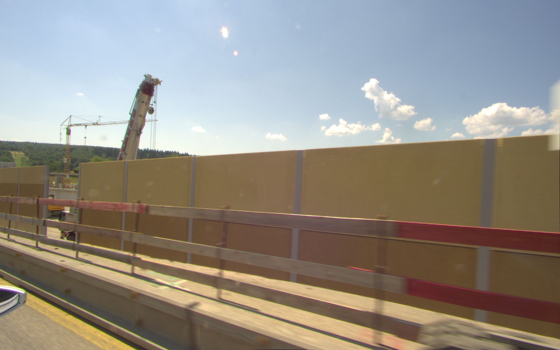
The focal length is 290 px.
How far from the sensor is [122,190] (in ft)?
48.5

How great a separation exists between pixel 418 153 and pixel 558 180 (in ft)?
8.92

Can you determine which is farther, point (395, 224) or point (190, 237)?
point (190, 237)

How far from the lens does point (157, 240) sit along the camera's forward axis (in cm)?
1306

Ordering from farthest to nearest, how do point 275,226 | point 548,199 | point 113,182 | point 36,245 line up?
point 113,182
point 275,226
point 36,245
point 548,199

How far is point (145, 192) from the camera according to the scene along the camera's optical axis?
45.0 feet

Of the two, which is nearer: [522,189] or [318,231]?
[522,189]

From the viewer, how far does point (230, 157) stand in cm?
1085

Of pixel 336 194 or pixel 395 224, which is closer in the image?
pixel 395 224

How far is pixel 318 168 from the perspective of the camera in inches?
351

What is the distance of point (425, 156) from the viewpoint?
7292 millimetres

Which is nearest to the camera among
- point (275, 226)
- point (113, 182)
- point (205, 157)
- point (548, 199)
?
point (548, 199)

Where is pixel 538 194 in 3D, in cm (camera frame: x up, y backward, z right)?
(-30, -613, 553)

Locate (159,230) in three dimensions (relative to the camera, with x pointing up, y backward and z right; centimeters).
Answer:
(-218, -1300, -547)

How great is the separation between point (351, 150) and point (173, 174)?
8.01 m

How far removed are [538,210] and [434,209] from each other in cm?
196

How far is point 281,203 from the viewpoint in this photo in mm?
9589

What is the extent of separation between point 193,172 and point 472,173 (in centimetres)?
967

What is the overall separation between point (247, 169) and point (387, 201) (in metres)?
4.98

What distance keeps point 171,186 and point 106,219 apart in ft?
18.8

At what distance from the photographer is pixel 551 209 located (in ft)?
19.7

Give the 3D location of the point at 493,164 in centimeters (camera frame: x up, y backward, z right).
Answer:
(36, -656, 489)

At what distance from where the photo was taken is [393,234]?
7632 mm
